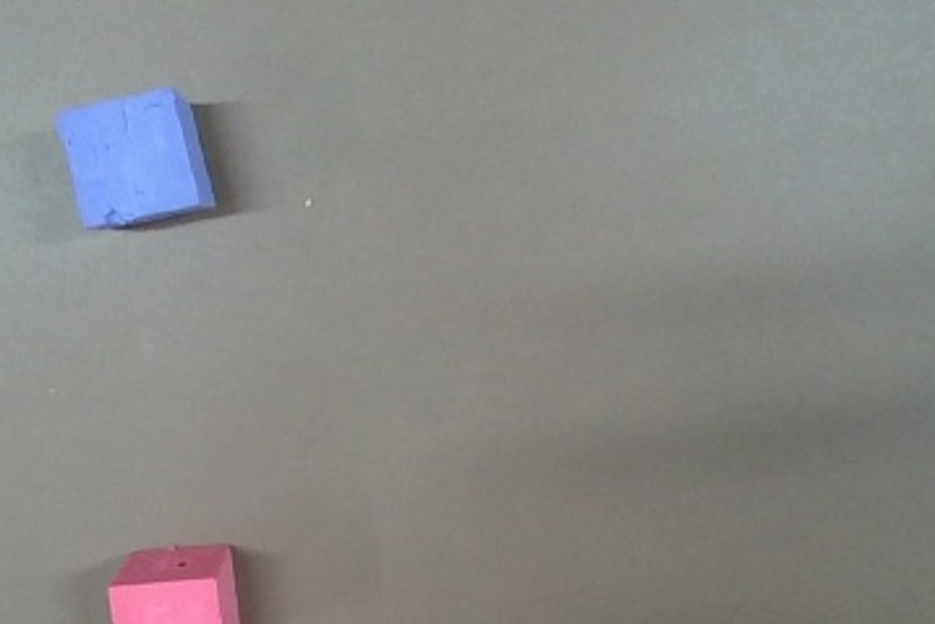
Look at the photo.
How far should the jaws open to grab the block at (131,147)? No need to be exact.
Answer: 66 millimeters.
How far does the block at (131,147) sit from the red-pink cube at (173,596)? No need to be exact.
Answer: 239 millimeters.
